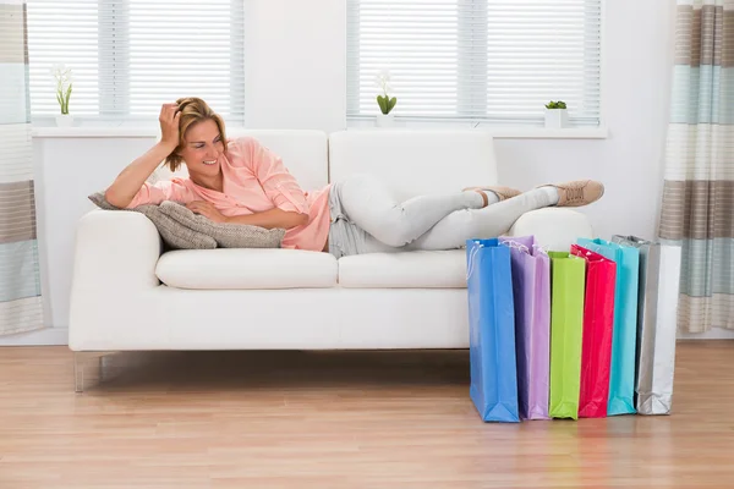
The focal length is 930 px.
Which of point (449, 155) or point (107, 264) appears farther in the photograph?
point (449, 155)

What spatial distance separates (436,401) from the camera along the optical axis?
9.68ft

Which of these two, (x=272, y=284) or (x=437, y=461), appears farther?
(x=272, y=284)

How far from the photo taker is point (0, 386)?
125 inches

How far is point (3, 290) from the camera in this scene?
12.5ft

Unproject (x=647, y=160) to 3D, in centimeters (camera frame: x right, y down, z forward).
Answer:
(127, -38, 420)

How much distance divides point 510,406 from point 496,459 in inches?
14.2

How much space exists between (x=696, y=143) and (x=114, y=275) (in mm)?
2531

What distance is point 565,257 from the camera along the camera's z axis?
286 cm

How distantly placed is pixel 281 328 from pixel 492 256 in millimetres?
779

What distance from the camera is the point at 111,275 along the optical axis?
9.90 feet

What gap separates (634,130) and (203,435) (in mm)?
2552

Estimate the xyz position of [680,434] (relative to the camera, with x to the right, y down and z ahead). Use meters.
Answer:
(0.88, 0.53, 2.60)

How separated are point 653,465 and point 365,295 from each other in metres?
1.09

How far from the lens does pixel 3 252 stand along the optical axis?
379cm

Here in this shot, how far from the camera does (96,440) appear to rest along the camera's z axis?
2.53 metres

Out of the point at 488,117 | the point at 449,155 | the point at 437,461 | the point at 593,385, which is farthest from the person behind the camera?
the point at 488,117

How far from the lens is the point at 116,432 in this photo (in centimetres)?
261

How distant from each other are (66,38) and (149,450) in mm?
2342

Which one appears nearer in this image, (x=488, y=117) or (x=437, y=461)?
(x=437, y=461)

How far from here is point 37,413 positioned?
281 centimetres

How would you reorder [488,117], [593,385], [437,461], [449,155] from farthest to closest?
[488,117]
[449,155]
[593,385]
[437,461]

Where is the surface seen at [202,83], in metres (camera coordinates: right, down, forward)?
(-0.74, -0.73, 4.20)
